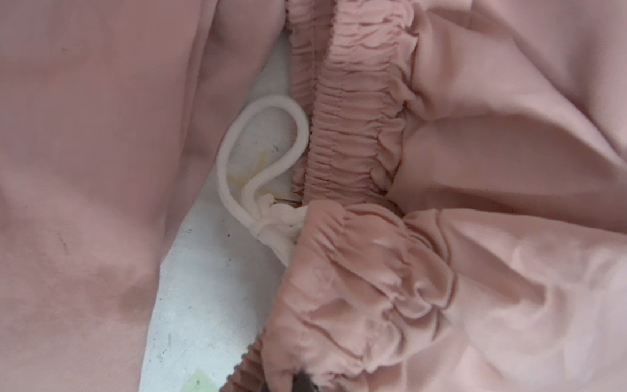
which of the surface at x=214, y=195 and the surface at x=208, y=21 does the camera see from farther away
the surface at x=214, y=195

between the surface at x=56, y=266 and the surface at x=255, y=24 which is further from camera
the surface at x=255, y=24

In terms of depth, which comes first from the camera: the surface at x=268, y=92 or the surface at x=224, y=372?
the surface at x=268, y=92

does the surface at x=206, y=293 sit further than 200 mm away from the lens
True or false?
false

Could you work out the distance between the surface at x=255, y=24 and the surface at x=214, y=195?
approx. 66 mm

